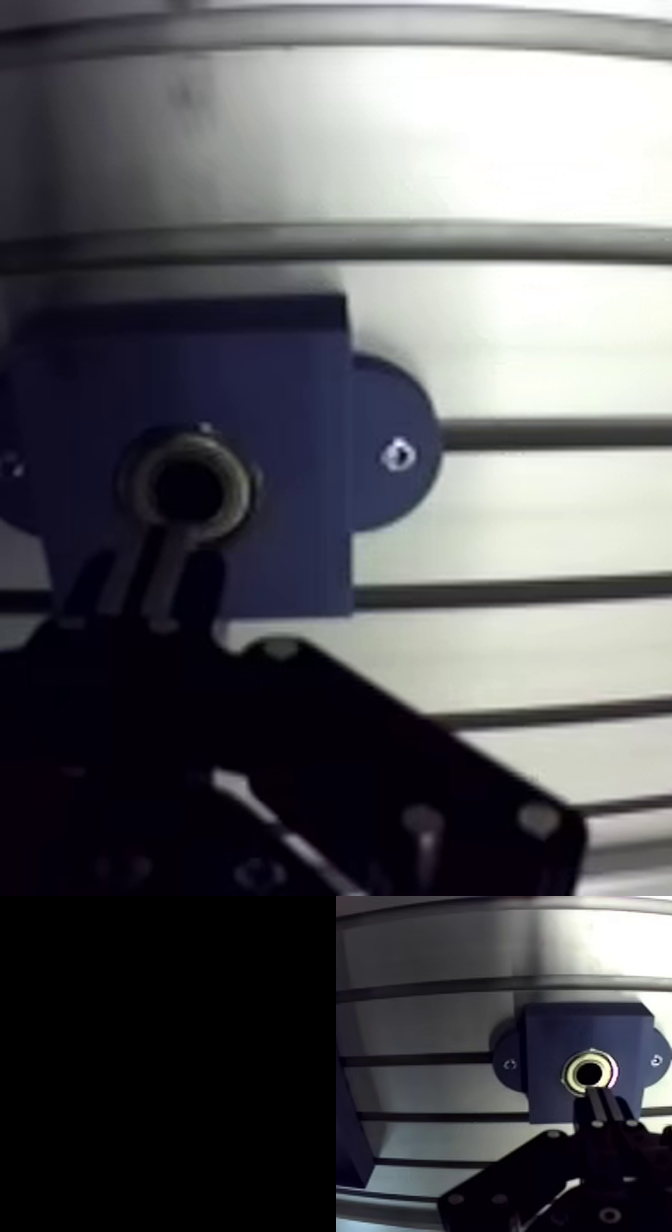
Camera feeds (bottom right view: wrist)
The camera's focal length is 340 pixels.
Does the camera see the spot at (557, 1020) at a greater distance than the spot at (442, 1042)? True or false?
false
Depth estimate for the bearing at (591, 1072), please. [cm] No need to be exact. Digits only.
20
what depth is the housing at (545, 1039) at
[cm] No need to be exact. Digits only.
19
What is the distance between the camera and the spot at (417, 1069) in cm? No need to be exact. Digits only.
24
